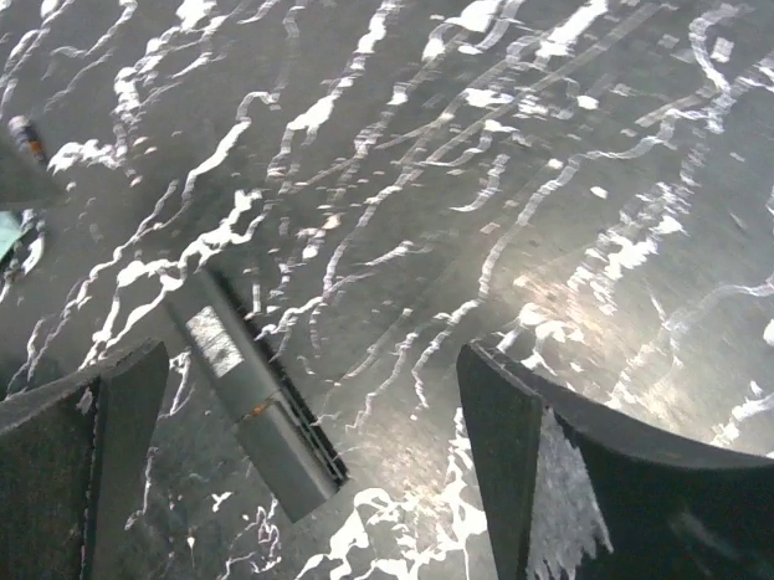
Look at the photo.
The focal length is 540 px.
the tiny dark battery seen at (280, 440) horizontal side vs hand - left
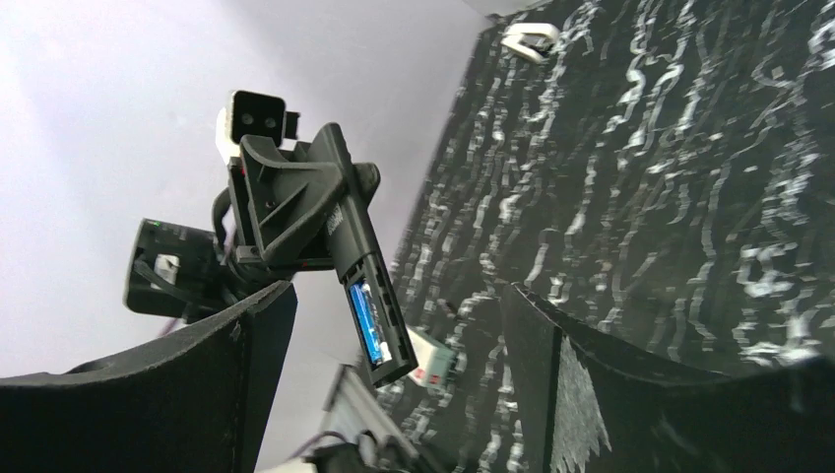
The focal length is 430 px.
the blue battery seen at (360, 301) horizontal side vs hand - left
